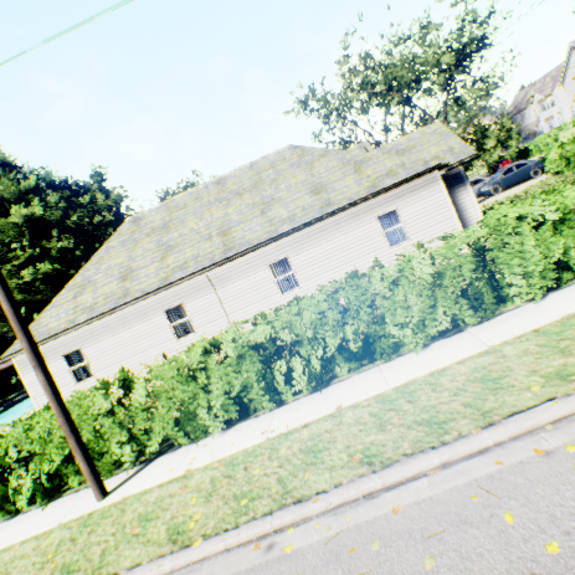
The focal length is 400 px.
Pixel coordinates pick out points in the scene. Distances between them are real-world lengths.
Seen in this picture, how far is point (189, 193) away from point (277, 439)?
17.7 metres

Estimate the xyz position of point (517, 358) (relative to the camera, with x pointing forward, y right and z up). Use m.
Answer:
(5.66, 3.33, -1.00)

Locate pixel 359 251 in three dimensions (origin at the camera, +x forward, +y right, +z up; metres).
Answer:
(16.59, 3.09, 1.59)

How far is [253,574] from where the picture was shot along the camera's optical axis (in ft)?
14.4

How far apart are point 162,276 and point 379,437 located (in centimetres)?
1435

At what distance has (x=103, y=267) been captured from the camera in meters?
20.2

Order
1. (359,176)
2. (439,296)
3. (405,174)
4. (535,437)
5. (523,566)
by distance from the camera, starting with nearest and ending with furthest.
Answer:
(523,566) < (535,437) < (439,296) < (405,174) < (359,176)

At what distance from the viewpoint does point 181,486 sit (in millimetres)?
6762

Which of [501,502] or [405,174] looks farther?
[405,174]

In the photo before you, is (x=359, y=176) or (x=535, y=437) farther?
(x=359, y=176)

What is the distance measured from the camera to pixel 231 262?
1720cm

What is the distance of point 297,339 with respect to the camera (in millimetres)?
7967

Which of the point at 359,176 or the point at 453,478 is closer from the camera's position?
the point at 453,478

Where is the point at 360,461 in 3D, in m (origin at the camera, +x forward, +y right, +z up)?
(5.13, 0.93, -2.15)

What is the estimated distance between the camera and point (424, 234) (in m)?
16.2

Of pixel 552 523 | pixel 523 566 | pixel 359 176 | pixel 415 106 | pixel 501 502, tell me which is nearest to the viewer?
pixel 523 566

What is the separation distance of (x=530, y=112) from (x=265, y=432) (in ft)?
290

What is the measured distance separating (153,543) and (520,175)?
30.8 m

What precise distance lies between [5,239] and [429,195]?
43.4 meters

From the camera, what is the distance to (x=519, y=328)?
650 centimetres

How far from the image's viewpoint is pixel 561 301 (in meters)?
6.72

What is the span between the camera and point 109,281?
63.0ft

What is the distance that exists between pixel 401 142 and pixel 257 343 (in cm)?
1361
